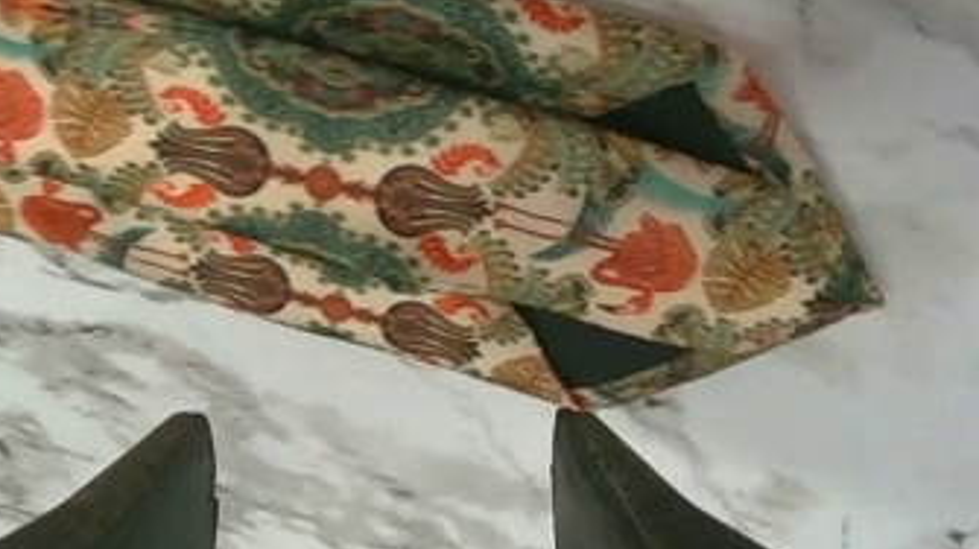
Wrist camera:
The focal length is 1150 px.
Q: does the cloth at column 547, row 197 fall within 7 cm of gripper tips
(Y/N)
A: Y
